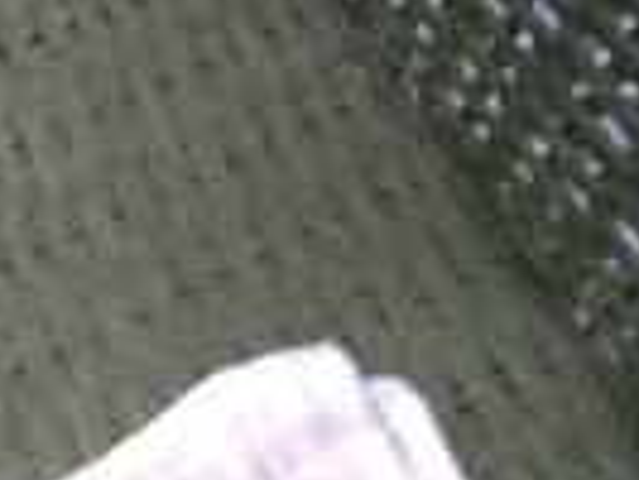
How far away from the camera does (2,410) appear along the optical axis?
0.214 metres

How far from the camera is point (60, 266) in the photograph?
231mm

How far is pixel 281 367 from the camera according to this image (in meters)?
0.177

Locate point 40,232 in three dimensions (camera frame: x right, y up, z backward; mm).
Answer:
(-64, 2, -234)

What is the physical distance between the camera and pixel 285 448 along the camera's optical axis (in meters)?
0.173

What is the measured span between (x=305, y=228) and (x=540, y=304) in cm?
5.5

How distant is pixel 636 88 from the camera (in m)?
0.190

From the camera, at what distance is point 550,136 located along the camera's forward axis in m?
0.215

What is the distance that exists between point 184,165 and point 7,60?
5.5 cm

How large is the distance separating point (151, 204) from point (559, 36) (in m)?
0.097

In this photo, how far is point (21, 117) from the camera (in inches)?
9.76

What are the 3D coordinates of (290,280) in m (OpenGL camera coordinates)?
(-0.007, -0.009, -0.236)

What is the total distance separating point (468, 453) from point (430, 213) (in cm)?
5.7

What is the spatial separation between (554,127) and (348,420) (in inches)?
3.04

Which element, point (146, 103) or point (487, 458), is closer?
point (487, 458)

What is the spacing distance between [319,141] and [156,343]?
65 mm

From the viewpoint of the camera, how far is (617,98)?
0.636 feet

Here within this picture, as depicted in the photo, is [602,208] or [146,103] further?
[146,103]

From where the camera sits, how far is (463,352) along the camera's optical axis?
23.2cm

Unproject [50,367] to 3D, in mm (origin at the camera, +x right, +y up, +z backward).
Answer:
(-58, -28, -220)
